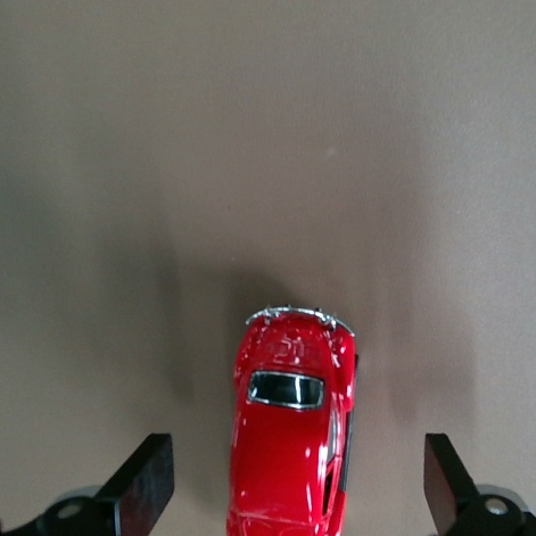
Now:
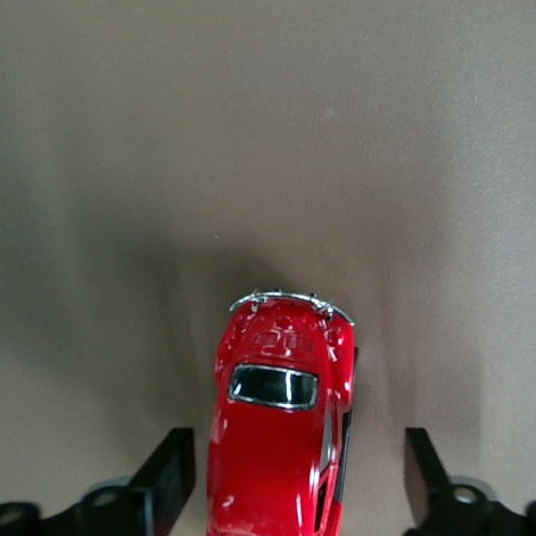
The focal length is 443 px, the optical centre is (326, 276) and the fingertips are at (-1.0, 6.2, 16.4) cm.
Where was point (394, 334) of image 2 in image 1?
[390, 339]
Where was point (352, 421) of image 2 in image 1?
[354, 419]
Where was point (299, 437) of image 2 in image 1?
[308, 433]
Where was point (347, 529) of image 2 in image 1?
[351, 514]
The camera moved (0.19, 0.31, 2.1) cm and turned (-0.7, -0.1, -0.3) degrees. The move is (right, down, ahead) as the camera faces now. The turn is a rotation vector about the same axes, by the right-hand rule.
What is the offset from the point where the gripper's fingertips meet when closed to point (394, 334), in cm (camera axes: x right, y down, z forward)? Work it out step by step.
Match in image 1: (390, 339)
Lens distortion: small
With the camera's turn undone = (390, 339) rotated by (0.7, 0.1, 0.3) degrees = (390, 334)
Parallax in x = 390 − 394 = -4 px, too small to triangulate
Estimated depth ≈ 14.6 cm
Right of the camera = (x − centre x) × depth ÷ focal length = (394 − 326) × 14.6 ÷ 443 = 2.2 cm
Down from the camera = (y − centre y) × depth ÷ focal length = (334 − 276) × 14.6 ÷ 443 = 1.9 cm
From the fingertips = (right, down, depth) − fingertips = (2.2, 1.9, 14.6) − (-1.0, 6.2, 16.4) = (3.2, -4.3, -1.8) cm
Between the fingers? no
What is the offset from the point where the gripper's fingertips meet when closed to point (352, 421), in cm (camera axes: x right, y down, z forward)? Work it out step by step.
Match in image 1: (354, 419)
Lens distortion: small
With the camera's turn undone = (354, 419) rotated by (0.7, 0.1, 0.3) degrees = (354, 413)
Parallax in y = 413 − 421 = -8 px, too small to triangulate
Estimated depth ≈ 15.4 cm
Right of the camera = (x − centre x) × depth ÷ focal length = (352 − 326) × 15.4 ÷ 443 = 0.9 cm
Down from the camera = (y − centre y) × depth ÷ focal length = (421 − 276) × 15.4 ÷ 443 = 5.0 cm
From the fingertips = (right, down, depth) − fingertips = (0.9, 5.0, 15.4) − (-1.0, 6.2, 16.4) = (1.9, -1.2, -1.0) cm
Between the fingers? maybe
